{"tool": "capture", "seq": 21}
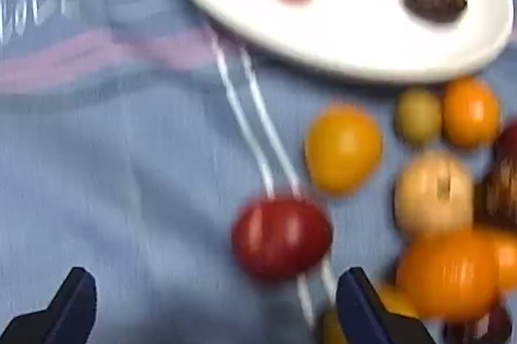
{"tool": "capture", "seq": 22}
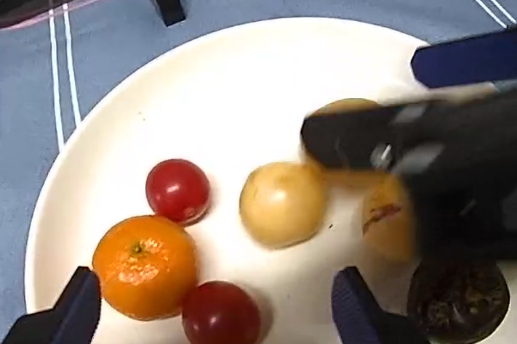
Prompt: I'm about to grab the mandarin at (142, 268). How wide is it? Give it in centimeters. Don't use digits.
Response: four centimetres

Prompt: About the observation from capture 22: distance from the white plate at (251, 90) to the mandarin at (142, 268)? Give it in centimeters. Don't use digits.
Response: twelve centimetres

